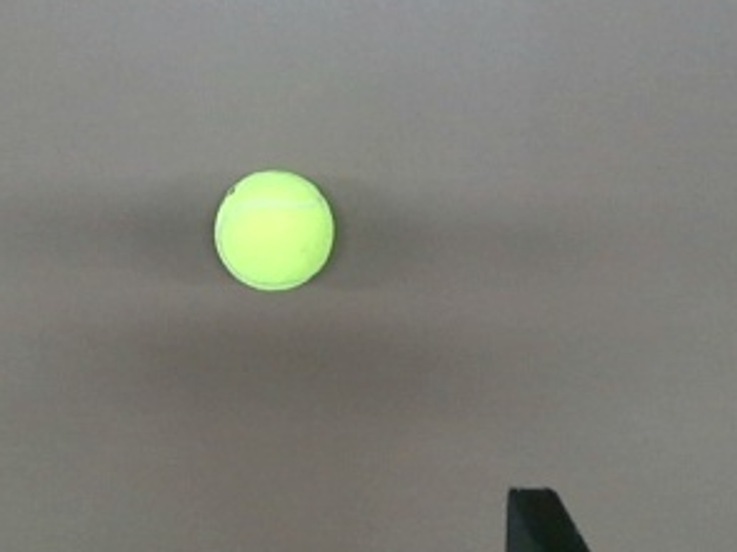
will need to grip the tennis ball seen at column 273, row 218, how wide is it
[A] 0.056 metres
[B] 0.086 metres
[A] 0.056 metres
